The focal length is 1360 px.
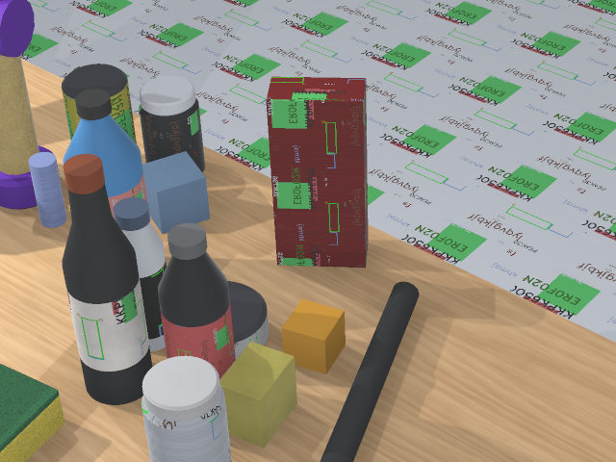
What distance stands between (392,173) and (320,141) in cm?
153.5

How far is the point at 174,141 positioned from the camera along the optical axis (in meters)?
1.368

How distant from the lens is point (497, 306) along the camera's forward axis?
124.2 centimetres

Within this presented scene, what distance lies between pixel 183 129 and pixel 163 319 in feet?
1.056

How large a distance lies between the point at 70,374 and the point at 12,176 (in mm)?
272

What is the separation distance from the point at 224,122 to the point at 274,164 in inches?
66.58

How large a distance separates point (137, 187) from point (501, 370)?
1.178ft

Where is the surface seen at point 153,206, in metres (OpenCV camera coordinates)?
(-0.153, -0.024, 1.344)

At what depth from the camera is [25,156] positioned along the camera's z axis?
1367 millimetres

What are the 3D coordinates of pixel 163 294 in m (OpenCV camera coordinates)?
(-0.115, 0.050, 1.076)

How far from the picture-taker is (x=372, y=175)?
107.47 inches

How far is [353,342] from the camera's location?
1212 mm

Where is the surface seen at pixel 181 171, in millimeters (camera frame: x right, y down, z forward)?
(-125, -59, 1340)

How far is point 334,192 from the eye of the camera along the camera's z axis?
4.068 feet

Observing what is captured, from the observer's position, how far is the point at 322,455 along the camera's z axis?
1081 millimetres

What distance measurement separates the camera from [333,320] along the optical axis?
117.4cm

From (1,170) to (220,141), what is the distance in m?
1.477

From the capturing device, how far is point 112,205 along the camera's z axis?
3.932 ft
